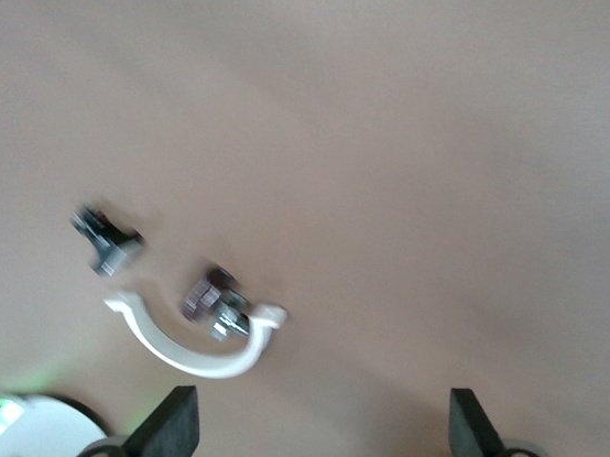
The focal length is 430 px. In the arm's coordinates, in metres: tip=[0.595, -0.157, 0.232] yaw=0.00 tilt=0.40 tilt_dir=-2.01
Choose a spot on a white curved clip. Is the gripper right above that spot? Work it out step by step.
White curved clip: at (267, 317)
Where the gripper would land: (385, 205)
Gap right in the image ≈ -0.119 m
Gap up in the image ≈ -0.123 m
Image right, in the arm's axes = (cos(yaw), sin(yaw)) = (cos(0.00), sin(0.00)) = (1.000, 0.000)
Image up, in the arm's axes = (-sin(yaw), cos(yaw)) = (0.000, 1.000)
Move = gap right × image right + gap up × image up = -0.119 × (1.000, 0.000) + (-0.123) × (0.000, 1.000) = (-0.119, -0.123) m
New position = tip + move = (0.595, -0.157) + (-0.119, -0.123) = (0.476, -0.280) m
Length of the move = √((-0.119)² + (-0.123)²) = 0.171 m
Lined up (within 0.02 m)? 0.171 ≥ 0.02, so no
